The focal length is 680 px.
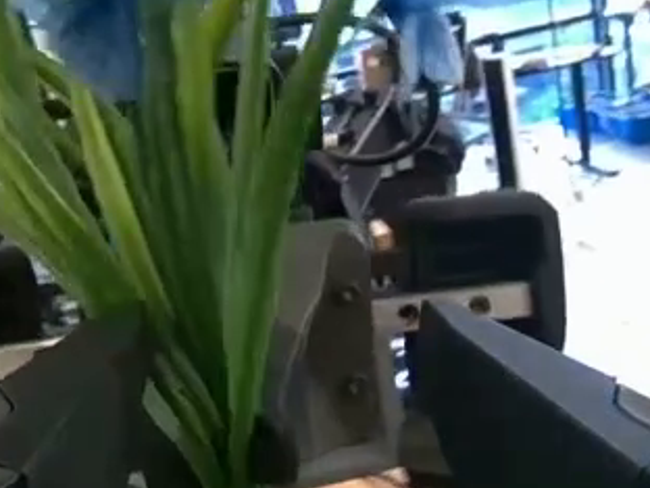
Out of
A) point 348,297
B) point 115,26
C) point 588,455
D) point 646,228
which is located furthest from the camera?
point 646,228

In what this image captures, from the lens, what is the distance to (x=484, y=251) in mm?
196

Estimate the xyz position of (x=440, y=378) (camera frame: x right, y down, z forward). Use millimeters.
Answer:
(16, 19, 101)

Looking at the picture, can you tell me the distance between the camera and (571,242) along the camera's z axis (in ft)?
10.986

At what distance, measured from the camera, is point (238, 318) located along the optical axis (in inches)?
4.37

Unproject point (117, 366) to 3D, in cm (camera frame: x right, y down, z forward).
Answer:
(-2.6, 1.5, 8.3)

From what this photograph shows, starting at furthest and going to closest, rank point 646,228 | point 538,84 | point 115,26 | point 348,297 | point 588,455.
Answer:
1. point 538,84
2. point 646,228
3. point 348,297
4. point 115,26
5. point 588,455

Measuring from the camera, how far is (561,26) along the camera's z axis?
4.044 metres

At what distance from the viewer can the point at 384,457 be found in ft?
0.599

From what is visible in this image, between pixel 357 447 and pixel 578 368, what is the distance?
103 mm

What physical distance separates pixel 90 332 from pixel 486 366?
0.167 ft

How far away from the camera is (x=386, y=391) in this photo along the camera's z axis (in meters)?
0.182

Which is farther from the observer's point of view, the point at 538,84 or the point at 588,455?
the point at 538,84

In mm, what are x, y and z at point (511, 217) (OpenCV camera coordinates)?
(50, -7, 192)

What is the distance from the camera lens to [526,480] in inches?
3.18

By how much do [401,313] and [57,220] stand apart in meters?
0.110

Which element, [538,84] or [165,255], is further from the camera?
[538,84]

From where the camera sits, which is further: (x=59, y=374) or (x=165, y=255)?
(x=165, y=255)

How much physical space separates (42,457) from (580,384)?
0.058 metres

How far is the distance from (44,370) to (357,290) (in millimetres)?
107

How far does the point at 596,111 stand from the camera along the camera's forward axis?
13.809 ft

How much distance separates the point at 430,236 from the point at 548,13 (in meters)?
4.222

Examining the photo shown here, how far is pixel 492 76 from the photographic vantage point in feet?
12.165
